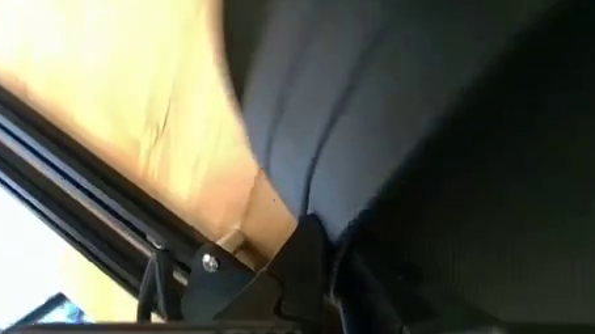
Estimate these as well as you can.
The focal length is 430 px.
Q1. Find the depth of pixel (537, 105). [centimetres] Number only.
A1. 14.0

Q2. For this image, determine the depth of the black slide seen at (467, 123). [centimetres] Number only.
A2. 14.9

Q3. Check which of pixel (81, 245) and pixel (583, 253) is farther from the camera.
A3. pixel (81, 245)

